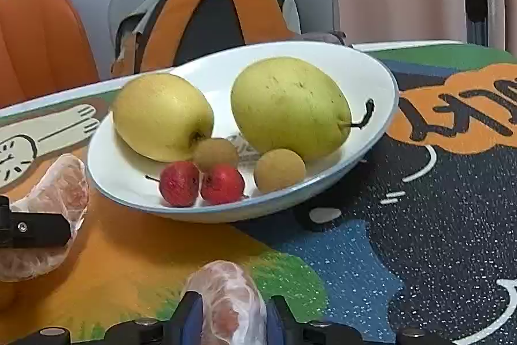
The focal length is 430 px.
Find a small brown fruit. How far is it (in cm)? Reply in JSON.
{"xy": [280, 168], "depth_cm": 23.1}
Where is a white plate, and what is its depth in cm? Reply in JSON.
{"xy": [119, 171], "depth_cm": 27.8}
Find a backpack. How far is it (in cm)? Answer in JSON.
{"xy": [209, 11], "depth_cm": 67.2}
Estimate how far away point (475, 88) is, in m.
0.30
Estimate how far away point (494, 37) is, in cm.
128.0
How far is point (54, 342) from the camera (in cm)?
8.4
